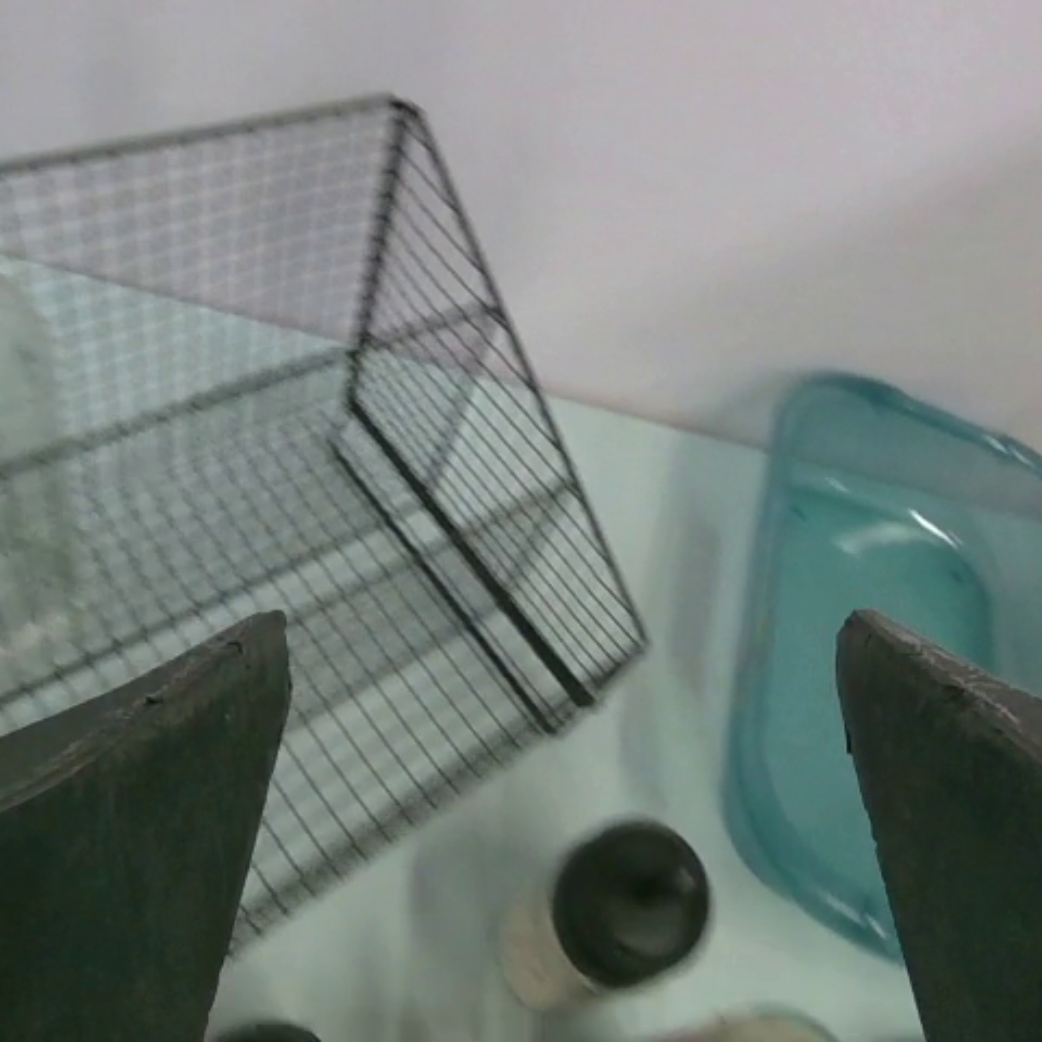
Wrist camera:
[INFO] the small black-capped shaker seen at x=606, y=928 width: 0.055 m
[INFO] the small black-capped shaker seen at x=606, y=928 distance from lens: 0.359 m
